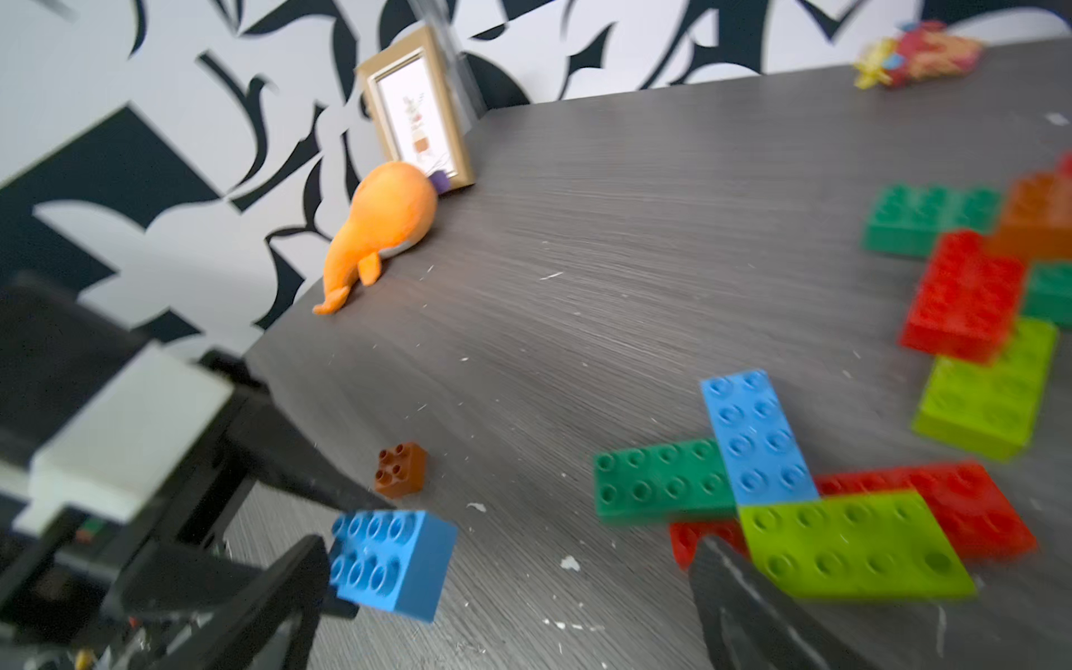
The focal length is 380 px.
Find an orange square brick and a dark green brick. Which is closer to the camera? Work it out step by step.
Orange square brick: at (400, 475), depth ≈ 28.3 cm
Dark green brick: at (660, 482), depth ≈ 18.7 cm
Depths: 18.7 < 28.3
Closer to the camera: dark green brick
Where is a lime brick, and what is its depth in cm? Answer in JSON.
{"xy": [865, 545], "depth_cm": 14.3}
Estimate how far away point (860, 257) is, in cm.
25.1
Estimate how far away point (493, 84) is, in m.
0.758
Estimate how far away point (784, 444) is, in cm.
17.1
